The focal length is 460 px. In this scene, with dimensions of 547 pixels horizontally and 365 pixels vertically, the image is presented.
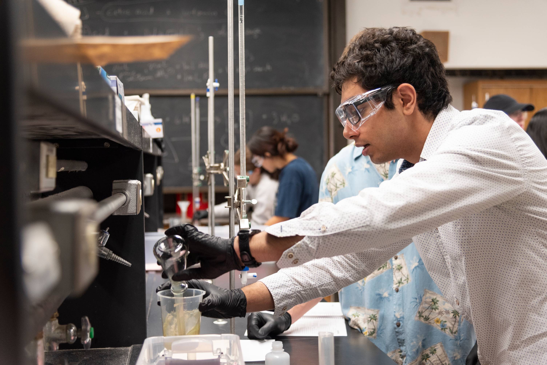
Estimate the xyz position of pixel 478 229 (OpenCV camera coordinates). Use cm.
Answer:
(53, 12, 120)

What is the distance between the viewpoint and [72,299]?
1.30 meters

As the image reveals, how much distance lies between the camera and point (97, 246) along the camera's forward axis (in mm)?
1056

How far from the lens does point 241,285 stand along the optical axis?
1.70m

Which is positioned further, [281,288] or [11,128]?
[281,288]

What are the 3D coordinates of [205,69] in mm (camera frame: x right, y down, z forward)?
(-698, -1161, 4762)

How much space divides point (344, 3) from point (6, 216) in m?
4.85

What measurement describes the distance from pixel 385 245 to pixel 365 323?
0.70m

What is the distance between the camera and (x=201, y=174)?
4.36 meters

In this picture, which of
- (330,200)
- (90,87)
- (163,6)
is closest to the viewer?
(90,87)

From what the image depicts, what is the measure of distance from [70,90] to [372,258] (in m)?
1.14

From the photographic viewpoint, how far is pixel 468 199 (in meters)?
0.97

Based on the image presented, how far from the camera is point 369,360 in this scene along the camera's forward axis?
1.27 m

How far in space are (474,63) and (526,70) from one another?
0.63m

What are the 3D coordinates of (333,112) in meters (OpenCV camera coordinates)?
(0.61, -0.72, 4.73)

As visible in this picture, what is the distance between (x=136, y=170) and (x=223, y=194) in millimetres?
3734

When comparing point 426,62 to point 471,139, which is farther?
point 426,62

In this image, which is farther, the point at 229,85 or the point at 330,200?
the point at 330,200

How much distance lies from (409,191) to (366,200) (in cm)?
9

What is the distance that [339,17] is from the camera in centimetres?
474

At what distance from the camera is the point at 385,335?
71.7 inches

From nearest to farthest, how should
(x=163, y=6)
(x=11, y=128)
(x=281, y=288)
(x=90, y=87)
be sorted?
(x=11, y=128) → (x=90, y=87) → (x=281, y=288) → (x=163, y=6)

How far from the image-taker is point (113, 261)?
131 cm
